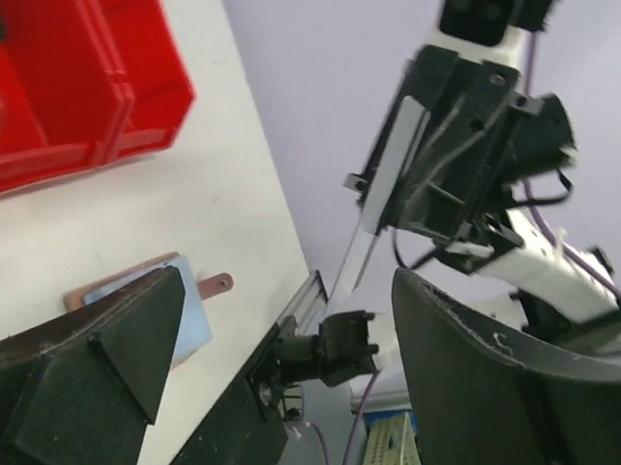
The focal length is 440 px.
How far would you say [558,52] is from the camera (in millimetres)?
698

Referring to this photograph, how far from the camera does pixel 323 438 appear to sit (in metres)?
0.704

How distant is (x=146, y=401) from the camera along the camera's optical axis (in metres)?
0.114

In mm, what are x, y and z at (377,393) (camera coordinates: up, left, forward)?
(-318, -131, 876)

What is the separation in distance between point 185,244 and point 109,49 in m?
0.230

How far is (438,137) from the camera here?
21.3 centimetres

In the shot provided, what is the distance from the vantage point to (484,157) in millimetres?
236

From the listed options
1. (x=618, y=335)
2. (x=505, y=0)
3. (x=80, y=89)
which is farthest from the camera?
(x=618, y=335)

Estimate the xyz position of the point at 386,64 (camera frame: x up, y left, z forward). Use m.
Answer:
(0.304, -0.136, 0.782)

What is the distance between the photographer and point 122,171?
0.418 m

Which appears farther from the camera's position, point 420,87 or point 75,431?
point 420,87

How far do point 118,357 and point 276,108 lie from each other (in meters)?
0.787

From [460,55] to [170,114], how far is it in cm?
28.6

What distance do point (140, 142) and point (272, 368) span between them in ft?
1.153

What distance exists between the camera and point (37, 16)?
0.307 m

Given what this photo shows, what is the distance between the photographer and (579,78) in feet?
2.300

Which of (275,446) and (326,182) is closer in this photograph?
(275,446)

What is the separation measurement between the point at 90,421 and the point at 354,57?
2.627ft

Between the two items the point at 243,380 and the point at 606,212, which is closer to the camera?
the point at 243,380

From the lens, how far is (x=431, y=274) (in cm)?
83.1

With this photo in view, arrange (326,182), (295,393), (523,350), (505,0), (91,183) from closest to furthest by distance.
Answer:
(523,350) < (505,0) < (91,183) < (295,393) < (326,182)

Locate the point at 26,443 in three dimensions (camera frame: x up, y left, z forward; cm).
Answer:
(-3.2, 4.3, 6.5)

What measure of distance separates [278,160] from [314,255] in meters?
0.205
